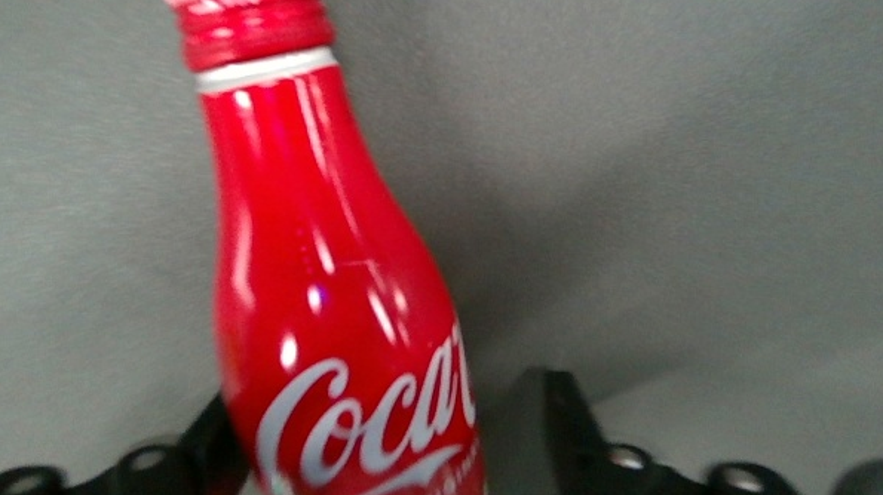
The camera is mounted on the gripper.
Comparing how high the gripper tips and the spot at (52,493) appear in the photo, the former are higher.
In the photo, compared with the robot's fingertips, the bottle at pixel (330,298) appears higher.
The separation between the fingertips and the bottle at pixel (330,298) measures 66 millimetres.
